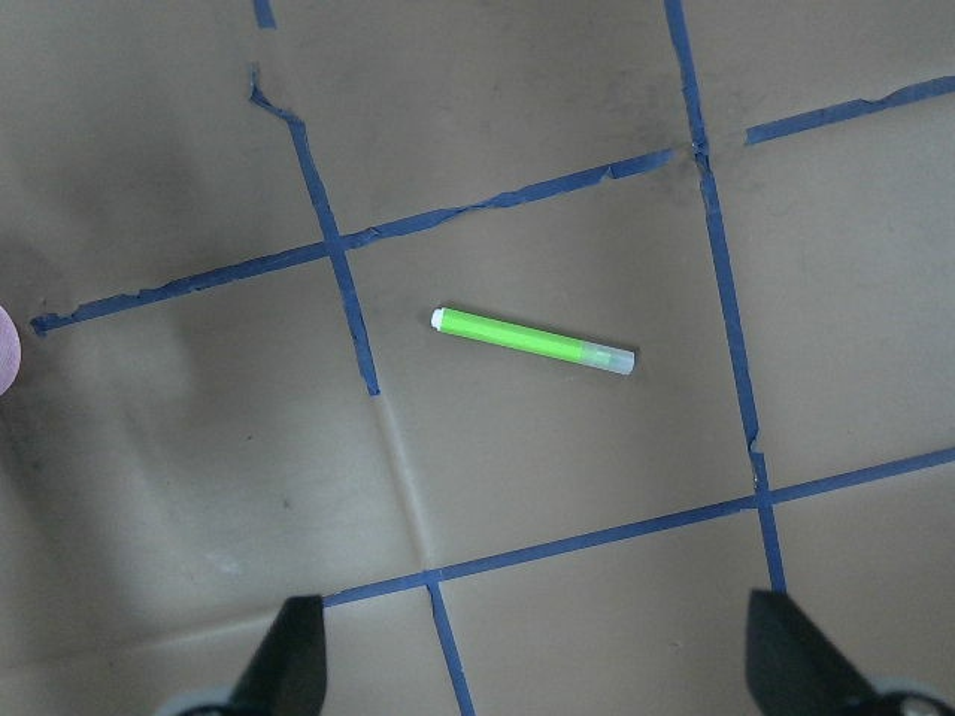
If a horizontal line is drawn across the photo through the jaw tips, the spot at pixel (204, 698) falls below it.
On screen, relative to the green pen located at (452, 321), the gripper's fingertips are lower.
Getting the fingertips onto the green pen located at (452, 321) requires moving 3.1 cm to the left, 5.6 cm up and 28.7 cm forward.
